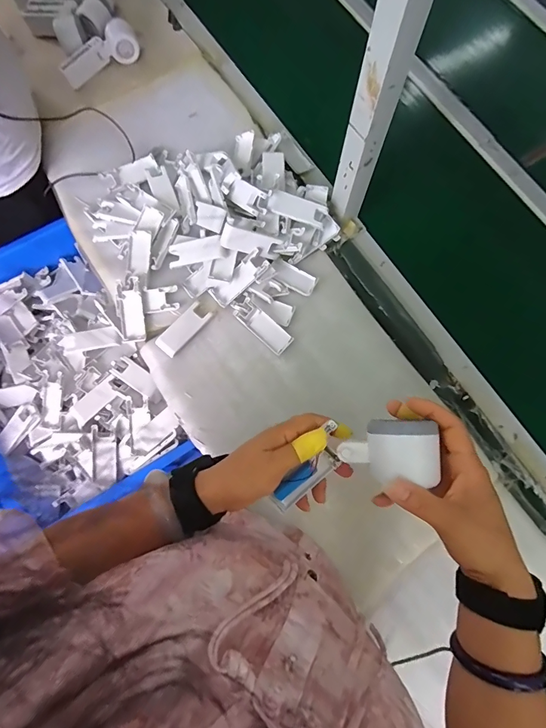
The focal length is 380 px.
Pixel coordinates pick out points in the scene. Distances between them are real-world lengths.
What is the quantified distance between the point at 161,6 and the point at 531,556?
124.2cm

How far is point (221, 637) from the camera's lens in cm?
22.9

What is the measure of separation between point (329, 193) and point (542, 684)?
26.48 inches

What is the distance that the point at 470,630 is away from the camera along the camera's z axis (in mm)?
314

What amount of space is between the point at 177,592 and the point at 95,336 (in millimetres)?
562

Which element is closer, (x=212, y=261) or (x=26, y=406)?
(x=212, y=261)

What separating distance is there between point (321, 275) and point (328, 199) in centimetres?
14.4

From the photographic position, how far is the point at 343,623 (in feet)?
0.943

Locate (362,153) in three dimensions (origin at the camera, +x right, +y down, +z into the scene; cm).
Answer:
(12.9, -30.2, 54.6)

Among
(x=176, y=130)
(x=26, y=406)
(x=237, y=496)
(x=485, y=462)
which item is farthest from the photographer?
(x=176, y=130)

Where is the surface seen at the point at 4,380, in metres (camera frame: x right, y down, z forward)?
(-0.521, 0.032, 0.736)

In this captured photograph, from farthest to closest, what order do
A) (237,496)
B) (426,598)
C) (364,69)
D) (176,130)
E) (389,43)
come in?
(176,130), (426,598), (364,69), (389,43), (237,496)

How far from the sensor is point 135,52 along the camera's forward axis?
77.2cm

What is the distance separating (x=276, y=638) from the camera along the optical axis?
0.829 feet

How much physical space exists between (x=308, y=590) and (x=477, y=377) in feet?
1.559

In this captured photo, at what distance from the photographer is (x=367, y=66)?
1.487ft

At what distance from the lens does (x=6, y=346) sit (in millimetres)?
736

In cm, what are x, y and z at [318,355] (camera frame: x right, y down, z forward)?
(7.7, -1.5, 64.6)

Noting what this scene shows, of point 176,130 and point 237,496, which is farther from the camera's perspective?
point 176,130

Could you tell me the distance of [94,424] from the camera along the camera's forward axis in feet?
2.107

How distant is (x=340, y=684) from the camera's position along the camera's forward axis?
242mm

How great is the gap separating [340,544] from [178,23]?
107.5 centimetres

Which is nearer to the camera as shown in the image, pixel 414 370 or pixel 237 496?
pixel 237 496
